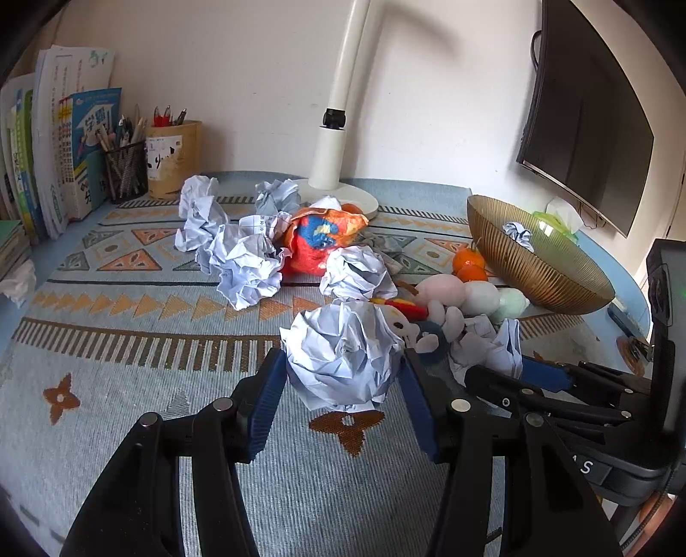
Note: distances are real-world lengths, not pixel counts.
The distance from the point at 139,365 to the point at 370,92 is 49.4 centimeters.
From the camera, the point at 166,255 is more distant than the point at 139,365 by 9.6 centimeters.
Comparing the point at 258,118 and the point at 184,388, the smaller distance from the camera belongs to the point at 184,388.
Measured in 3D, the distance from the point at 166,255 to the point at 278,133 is 29.4 centimeters.
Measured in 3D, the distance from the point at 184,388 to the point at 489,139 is 65.2 centimeters.
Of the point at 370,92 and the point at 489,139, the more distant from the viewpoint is the point at 489,139.
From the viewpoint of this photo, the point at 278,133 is 39.3 centimeters away.
